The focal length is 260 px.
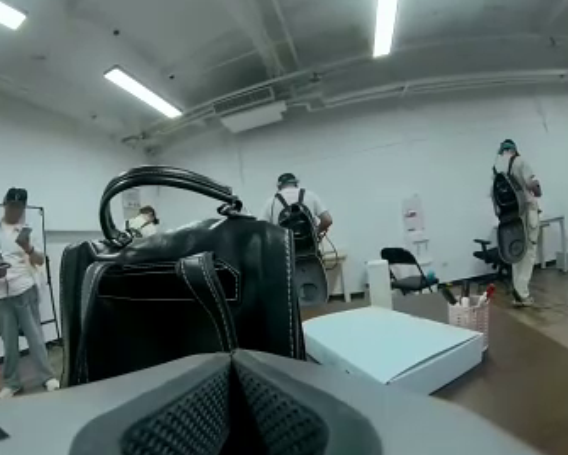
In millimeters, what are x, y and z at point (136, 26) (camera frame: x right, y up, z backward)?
(-1506, 2212, -2043)

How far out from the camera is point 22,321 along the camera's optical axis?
4.485 feet

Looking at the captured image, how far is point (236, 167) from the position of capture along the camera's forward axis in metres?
4.31

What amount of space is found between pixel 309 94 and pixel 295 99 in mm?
203

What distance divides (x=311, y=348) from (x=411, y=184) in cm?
366.4

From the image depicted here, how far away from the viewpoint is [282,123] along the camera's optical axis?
4077mm

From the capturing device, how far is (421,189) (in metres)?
3.55

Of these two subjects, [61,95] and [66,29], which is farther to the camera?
[61,95]

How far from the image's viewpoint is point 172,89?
327.8cm

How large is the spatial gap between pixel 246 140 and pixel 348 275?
9.054 ft

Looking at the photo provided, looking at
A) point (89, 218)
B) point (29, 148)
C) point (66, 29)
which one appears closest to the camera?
point (66, 29)

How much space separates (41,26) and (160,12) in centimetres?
125.7

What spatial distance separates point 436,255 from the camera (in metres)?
3.44

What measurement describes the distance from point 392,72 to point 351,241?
2.54 metres

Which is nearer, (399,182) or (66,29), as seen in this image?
(66,29)

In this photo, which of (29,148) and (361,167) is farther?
(361,167)

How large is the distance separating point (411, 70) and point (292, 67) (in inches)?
68.00

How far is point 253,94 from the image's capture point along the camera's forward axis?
3.35 metres

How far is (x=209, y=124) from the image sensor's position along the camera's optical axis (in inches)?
172.99

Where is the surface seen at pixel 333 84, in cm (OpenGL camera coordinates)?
(78.6, 211.7, -356.7)

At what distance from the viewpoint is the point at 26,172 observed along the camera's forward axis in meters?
2.16

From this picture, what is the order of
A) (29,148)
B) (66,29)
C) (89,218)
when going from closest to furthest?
(66,29) < (29,148) < (89,218)

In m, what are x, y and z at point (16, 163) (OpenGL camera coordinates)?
(-3.185, 0.785, -2.025)
